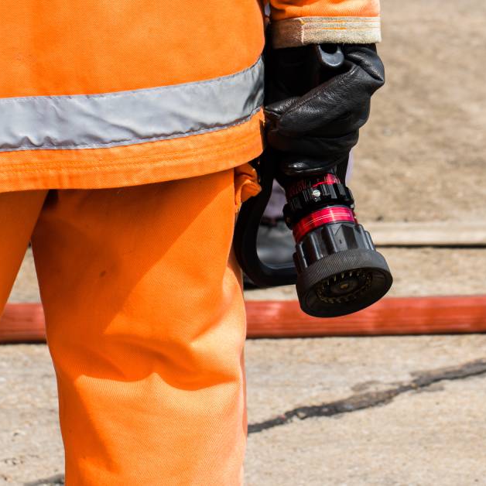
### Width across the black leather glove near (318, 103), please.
about 12 cm

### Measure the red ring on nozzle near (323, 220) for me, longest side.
about 7 cm

